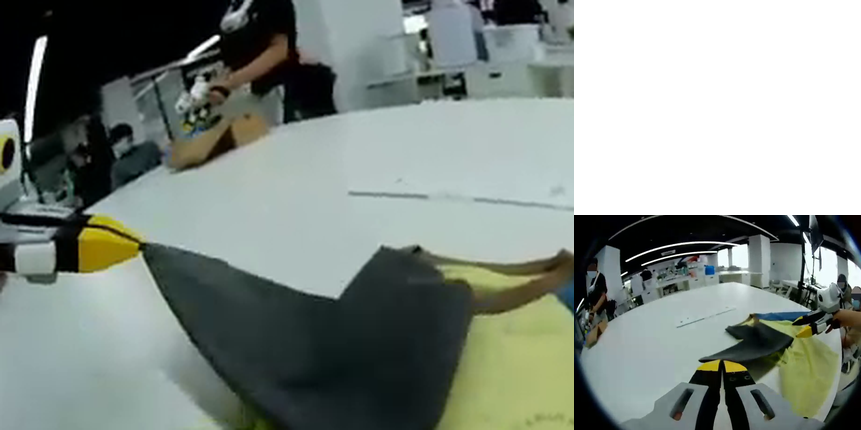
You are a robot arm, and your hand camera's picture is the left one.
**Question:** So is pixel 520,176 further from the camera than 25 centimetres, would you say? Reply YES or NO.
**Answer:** YES

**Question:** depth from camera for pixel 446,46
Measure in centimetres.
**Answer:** Around 218.9 centimetres

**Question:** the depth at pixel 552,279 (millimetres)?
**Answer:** Around 200 millimetres

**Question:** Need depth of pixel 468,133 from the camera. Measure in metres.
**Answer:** Around 0.587 metres

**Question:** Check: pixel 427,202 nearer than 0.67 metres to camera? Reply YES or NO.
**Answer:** YES

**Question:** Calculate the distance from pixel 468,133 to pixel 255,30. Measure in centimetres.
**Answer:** Around 111.7 centimetres

